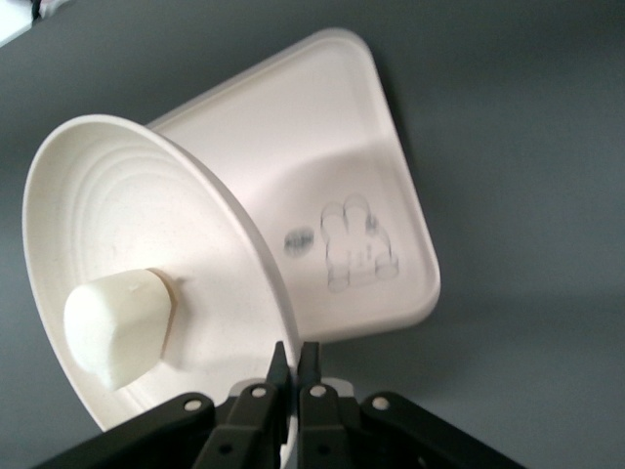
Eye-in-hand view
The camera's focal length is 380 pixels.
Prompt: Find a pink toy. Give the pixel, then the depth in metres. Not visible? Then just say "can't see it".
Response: can't see it

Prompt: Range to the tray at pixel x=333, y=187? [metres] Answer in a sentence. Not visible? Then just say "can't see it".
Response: The depth is 0.293 meters.

